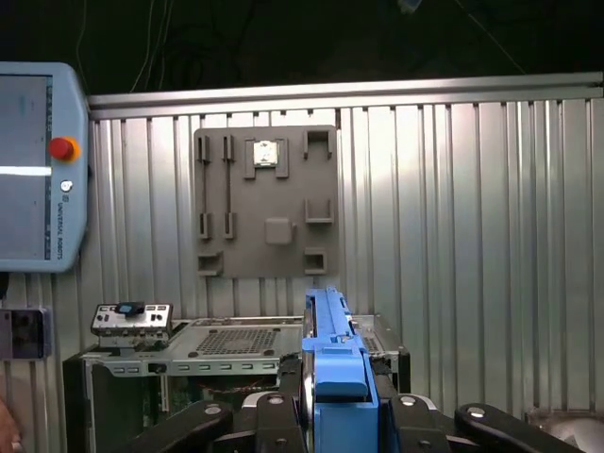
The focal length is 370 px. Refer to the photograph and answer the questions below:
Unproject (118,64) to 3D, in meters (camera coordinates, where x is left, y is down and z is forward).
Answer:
(0.694, -0.630, 1.398)

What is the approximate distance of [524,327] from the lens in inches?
21.25

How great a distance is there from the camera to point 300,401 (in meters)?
0.127

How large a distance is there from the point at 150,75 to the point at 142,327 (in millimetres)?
1254

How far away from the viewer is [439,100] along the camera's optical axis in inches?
21.05

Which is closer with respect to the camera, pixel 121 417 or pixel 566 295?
pixel 121 417

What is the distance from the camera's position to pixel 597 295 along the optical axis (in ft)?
1.759

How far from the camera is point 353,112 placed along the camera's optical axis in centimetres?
54.0

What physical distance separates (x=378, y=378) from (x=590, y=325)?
0.566m

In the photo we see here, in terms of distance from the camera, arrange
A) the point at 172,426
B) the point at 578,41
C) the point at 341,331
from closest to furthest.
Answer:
the point at 172,426 → the point at 341,331 → the point at 578,41

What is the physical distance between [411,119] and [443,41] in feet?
3.358

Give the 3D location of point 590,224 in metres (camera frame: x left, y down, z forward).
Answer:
(-0.417, -0.010, 0.534)

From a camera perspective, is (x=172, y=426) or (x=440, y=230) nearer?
(x=172, y=426)

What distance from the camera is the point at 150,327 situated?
0.421 meters

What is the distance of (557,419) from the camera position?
532 mm

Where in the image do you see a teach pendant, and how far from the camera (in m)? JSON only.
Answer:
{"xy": [38, 171], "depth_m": 0.521}

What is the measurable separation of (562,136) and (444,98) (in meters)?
0.179

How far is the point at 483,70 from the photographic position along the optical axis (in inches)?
52.98
